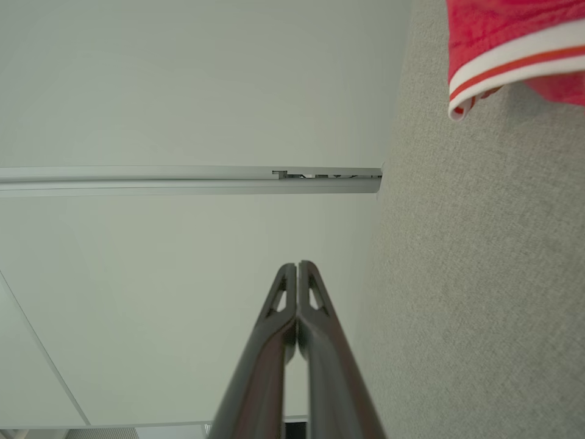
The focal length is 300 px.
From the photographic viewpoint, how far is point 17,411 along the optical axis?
819 millimetres

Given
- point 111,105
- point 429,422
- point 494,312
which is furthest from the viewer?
point 111,105

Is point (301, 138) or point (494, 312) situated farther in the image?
point (301, 138)

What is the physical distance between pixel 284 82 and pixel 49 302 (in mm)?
739

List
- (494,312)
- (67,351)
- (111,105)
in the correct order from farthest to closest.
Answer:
(67,351), (111,105), (494,312)

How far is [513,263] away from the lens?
0.173 m

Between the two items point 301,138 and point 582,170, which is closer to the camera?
point 582,170

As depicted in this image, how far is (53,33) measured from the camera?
1.626 feet

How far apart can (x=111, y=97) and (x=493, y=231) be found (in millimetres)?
633

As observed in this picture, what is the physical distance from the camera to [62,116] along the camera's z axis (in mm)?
551

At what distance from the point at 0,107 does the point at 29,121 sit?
0.182 feet

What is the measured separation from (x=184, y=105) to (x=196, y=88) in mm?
39

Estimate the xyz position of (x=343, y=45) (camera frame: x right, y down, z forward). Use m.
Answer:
(0.095, -0.323, 0.551)

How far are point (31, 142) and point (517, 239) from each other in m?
0.763

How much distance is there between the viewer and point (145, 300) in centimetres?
72.9

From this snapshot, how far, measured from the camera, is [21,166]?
1.894 feet

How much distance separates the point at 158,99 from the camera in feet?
1.833

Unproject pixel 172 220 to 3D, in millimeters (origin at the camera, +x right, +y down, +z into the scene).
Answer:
(-264, 2, 658)

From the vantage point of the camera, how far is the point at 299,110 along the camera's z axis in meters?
0.594

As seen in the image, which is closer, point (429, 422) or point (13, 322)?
point (429, 422)

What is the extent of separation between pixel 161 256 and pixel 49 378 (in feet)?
1.646

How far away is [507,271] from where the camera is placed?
17.8 cm

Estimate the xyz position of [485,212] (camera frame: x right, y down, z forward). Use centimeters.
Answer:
(13.1, -0.5, 20.2)
